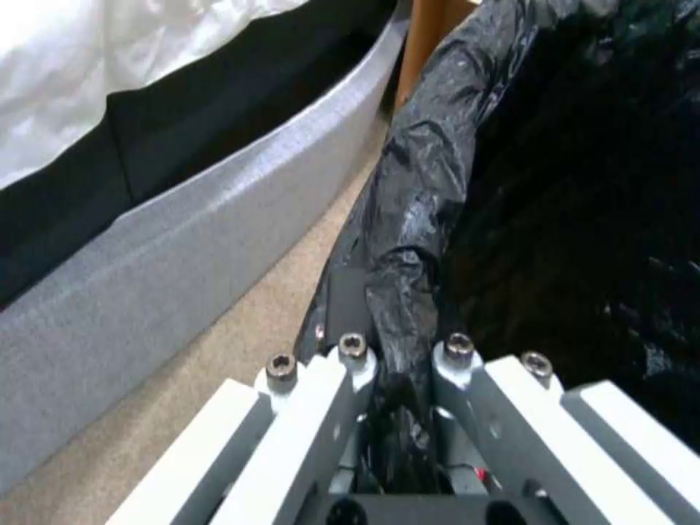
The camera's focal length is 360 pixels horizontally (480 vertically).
dist the black plastic liner at pixel (416, 219) to point (154, 300) (centimetres)? Just the number.
40.3

dist point (127, 459) to point (121, 378) (centimetres)? Just the number.
7.4

dist point (542, 91) to point (268, 337) (centimetres)? Just the number.
46.1

dist point (115, 436) to point (67, 196) (centimetres)? Just the number.
24.1

camera to the black plastic liner at pixel (416, 219) distance pls
Use centimetres. Just the number.
11.7

What distance is point (115, 436) from the camera at (centimetres)? Just the number.
43.4

